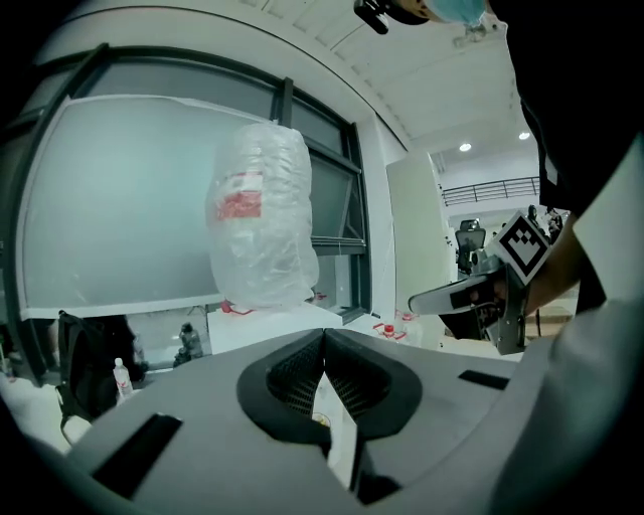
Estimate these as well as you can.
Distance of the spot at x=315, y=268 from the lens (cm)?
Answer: 36.7 cm
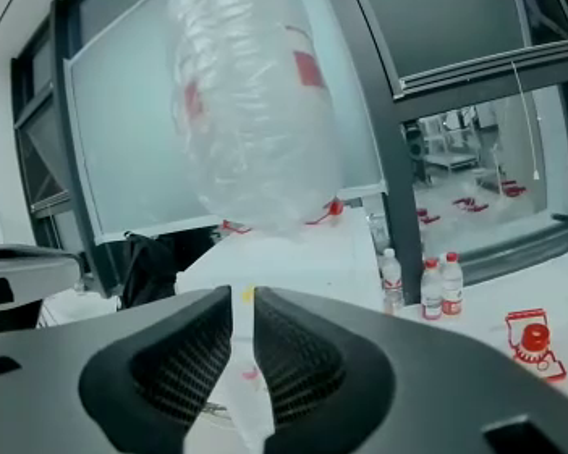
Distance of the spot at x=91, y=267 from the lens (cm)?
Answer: 139.1 cm
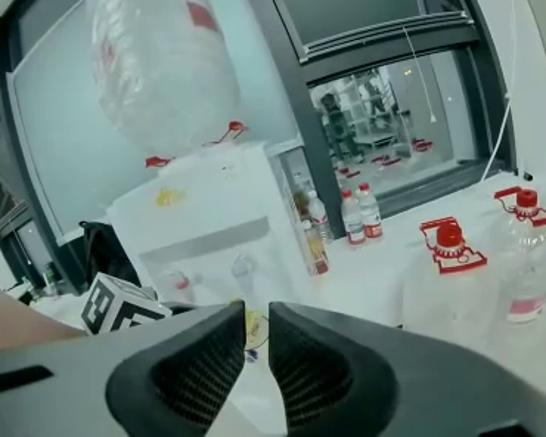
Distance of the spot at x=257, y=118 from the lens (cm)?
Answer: 90.1 cm
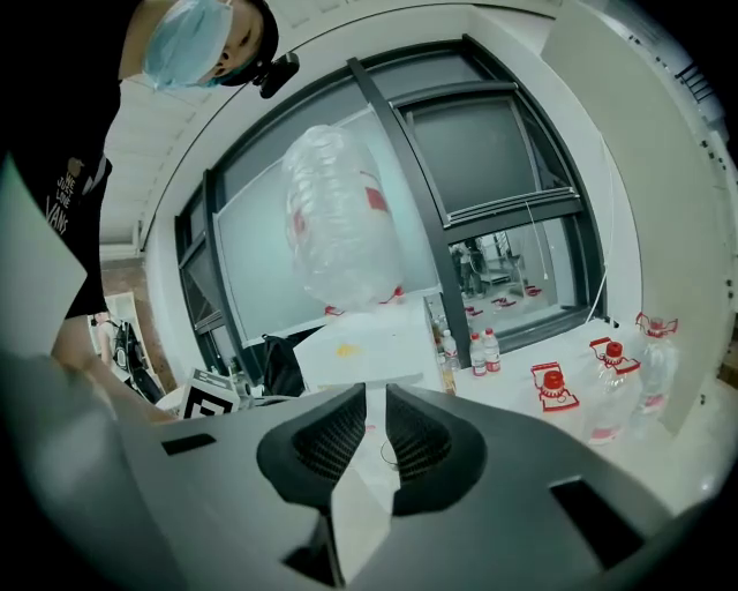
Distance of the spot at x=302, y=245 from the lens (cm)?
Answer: 38.2 cm
